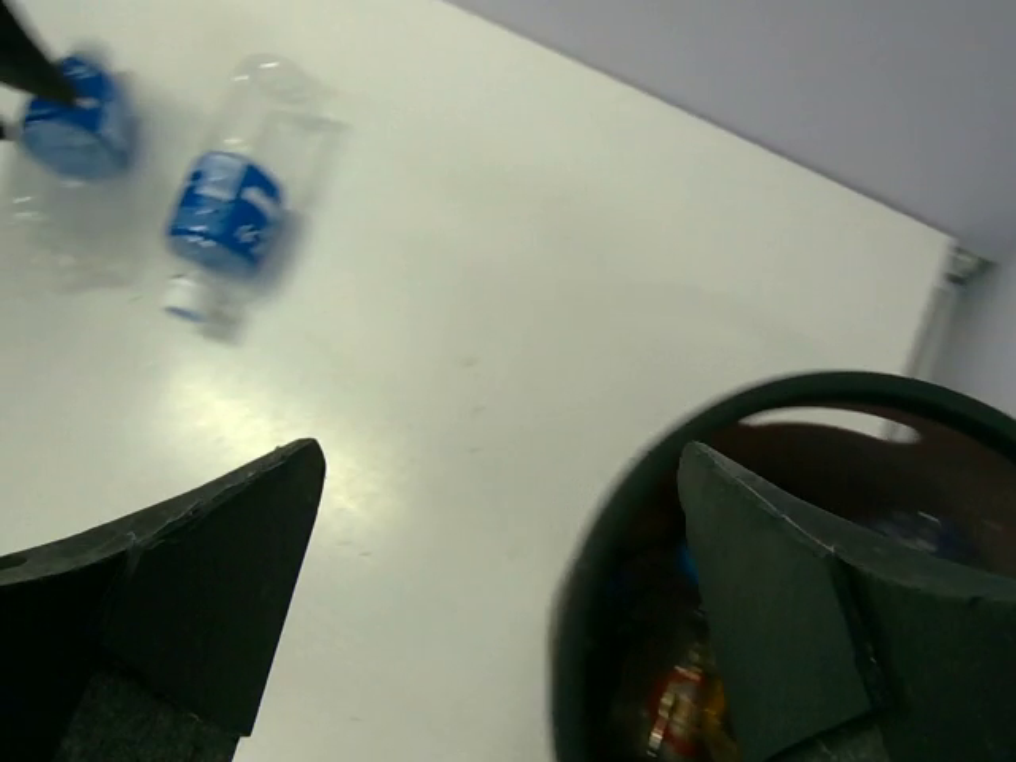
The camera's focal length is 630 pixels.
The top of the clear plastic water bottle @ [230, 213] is 6.4cm above the table.
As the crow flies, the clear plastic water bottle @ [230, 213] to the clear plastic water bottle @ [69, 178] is 17.9cm.
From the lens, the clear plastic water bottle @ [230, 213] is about 42.9cm away.
